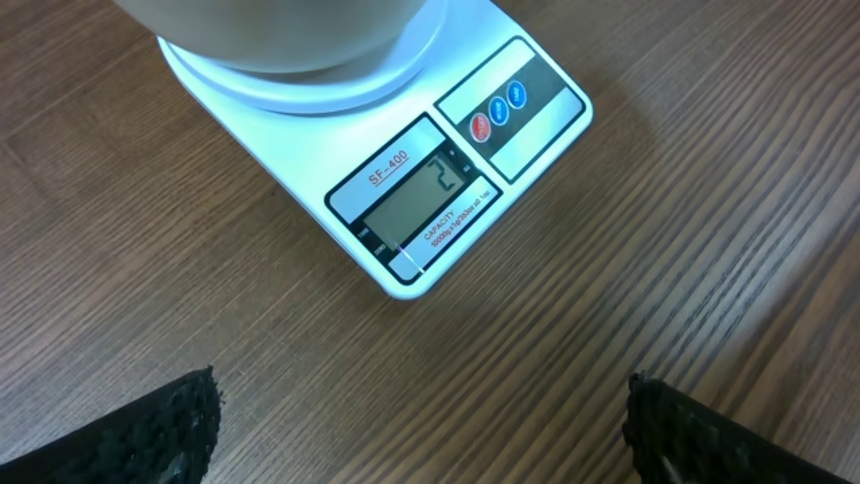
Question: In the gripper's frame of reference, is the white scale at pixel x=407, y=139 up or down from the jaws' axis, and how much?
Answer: 2.5 centimetres up.

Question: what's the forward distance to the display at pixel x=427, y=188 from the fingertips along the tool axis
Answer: 12.6 centimetres.

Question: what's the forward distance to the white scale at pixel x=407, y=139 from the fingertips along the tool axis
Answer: 13.9 centimetres.

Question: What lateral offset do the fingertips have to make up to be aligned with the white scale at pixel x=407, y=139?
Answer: 1.0 centimetres to the left.

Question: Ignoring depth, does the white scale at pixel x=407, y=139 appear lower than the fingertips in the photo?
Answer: No.

